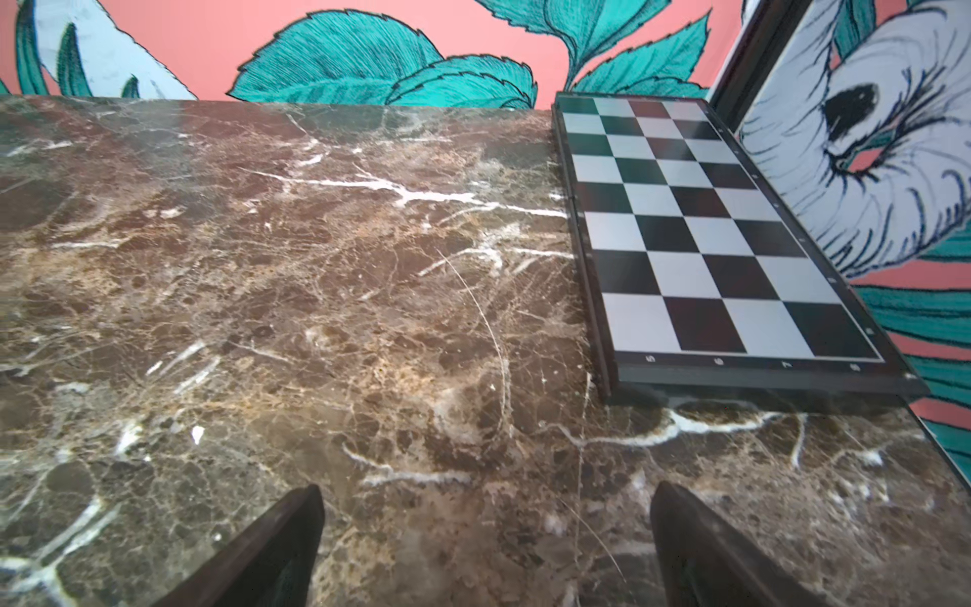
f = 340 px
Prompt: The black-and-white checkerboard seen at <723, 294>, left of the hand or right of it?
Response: Hmm, right.

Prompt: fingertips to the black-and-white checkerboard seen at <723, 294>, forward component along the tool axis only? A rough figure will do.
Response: Still 11 centimeters.

